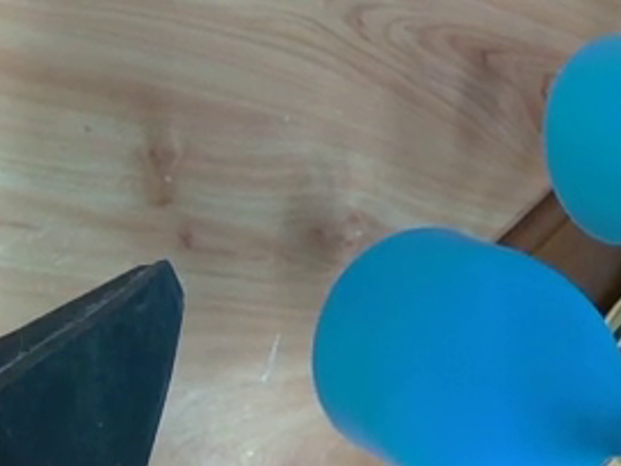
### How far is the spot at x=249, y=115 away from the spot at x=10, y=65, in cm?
9.8 cm

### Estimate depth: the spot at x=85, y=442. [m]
0.118 m

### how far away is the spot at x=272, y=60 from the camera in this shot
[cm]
40.2 cm

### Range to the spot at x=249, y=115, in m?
0.399 m

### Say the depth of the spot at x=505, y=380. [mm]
258 mm

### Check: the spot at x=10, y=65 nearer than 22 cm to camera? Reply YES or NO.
NO

